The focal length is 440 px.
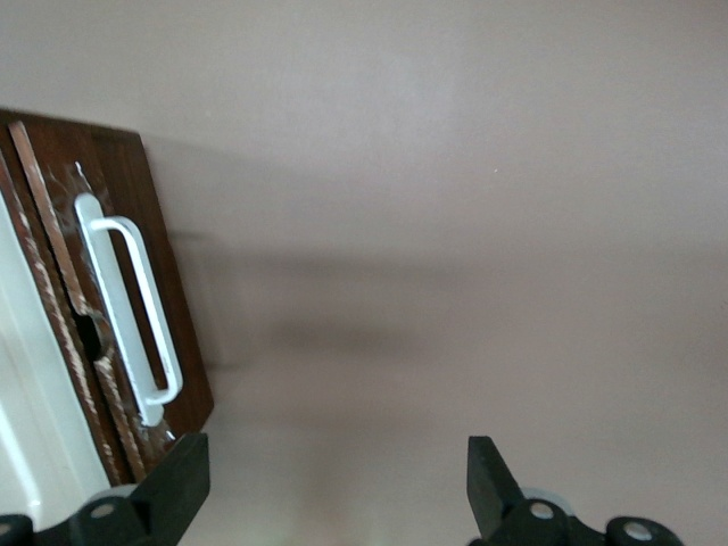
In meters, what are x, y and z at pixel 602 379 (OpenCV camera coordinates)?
(0.319, 0.136, 0.595)

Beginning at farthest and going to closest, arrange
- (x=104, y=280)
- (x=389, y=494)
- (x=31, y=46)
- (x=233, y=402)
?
(x=389, y=494), (x=233, y=402), (x=31, y=46), (x=104, y=280)

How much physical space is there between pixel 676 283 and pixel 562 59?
315 mm

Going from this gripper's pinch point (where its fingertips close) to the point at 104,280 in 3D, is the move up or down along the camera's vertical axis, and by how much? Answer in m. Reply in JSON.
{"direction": "up", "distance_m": 0.051}

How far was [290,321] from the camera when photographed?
559 mm

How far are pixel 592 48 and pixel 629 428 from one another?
0.50 metres

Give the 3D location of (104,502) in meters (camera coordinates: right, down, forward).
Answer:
(-0.069, 0.058, 0.114)

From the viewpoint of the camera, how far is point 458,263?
0.54 metres

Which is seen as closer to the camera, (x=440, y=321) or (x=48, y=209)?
(x=48, y=209)

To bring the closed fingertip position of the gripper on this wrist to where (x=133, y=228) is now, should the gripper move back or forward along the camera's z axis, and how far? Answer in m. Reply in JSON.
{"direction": "forward", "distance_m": 0.205}

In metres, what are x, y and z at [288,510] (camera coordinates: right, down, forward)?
(-0.115, 0.338, 0.642)

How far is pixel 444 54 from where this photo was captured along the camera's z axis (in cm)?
47.5

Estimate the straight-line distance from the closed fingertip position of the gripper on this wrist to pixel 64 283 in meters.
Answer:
0.29

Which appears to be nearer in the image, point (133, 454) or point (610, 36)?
point (133, 454)

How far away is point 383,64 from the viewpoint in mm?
477

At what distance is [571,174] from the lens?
516 millimetres

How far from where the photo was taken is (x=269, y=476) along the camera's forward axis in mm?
625

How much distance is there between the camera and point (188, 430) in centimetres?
50.0

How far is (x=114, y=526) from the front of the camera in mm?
96

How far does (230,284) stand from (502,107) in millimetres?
380

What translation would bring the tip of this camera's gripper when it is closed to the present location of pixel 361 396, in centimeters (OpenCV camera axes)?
(0.4, 10.5, 42.9)

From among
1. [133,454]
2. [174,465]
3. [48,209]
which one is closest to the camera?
[174,465]

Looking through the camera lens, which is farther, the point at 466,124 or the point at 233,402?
the point at 233,402

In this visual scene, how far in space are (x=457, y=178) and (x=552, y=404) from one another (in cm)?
33.8

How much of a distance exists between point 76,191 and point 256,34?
24.9 centimetres

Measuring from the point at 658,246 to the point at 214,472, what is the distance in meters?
0.66

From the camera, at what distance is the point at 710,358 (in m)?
0.59
